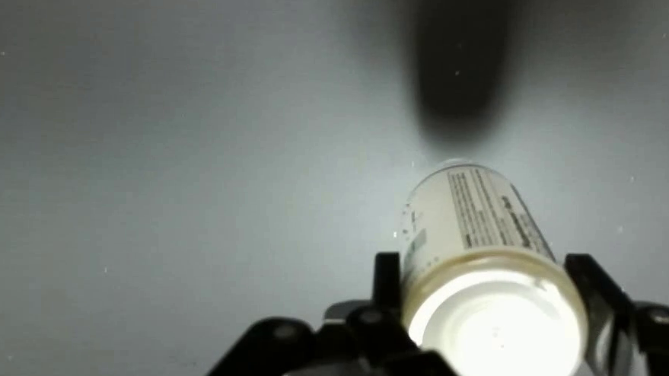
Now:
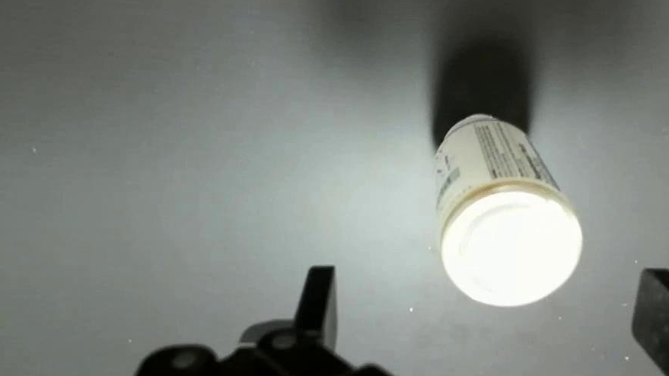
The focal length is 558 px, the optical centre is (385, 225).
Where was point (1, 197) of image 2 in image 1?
out of view
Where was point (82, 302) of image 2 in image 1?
[54, 228]
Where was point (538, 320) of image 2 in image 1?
hidden
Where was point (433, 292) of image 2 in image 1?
hidden
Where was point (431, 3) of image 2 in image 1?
out of view
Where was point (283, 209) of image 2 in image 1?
[258, 124]
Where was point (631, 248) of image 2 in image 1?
[625, 167]
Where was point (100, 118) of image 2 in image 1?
[65, 22]
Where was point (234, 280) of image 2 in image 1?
[209, 203]
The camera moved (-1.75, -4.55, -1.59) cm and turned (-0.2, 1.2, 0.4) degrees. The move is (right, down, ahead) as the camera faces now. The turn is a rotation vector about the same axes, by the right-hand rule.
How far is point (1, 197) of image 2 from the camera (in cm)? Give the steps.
Same point in image 1: out of view, so can't triangulate
Depth: about 31.6 cm
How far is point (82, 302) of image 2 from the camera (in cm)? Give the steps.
Same point in image 1: (54, 228)
Lens distortion: small
Corrected for the turn = (54, 228) rotated by (0.2, -1.2, -0.4) degrees = (38, 228)
Parallax in y = 228 - 302 = -74 px
Pixels from centre = 228 - 225 = 3 px
Depth = (focal length * move down - pixels from centre * move ahead) / parallax = (558 * (-4.55) - 3 * (-1.59)) / (-74) = (-2538.9 - (-4.77)) / (-74) = -2534.13 / (-74) = 34.2 cm
